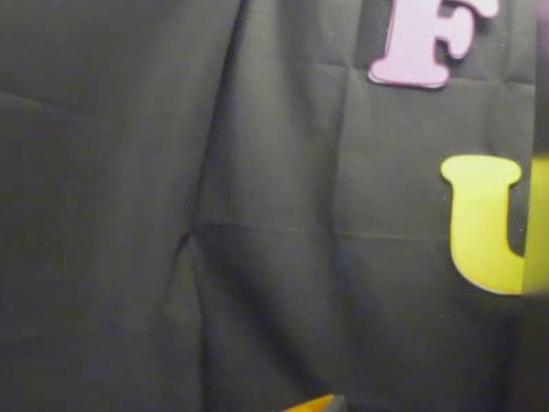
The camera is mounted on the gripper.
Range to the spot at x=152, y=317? Around 29.6 in.
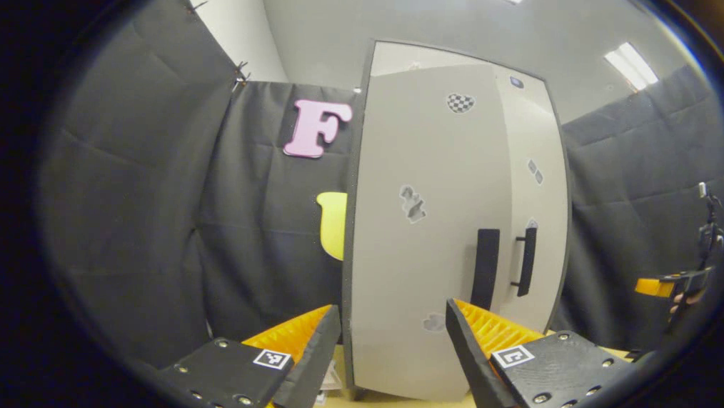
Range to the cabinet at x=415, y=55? Around 17.0 in.
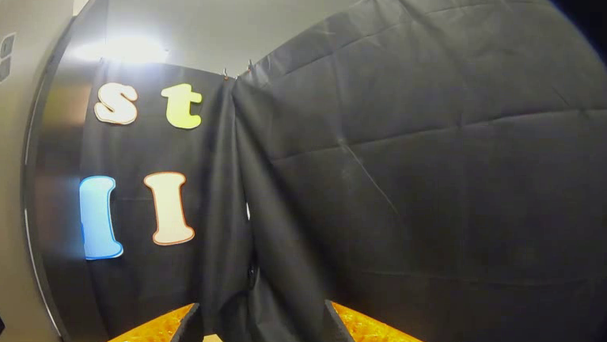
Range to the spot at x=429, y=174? Around 21.1 in.
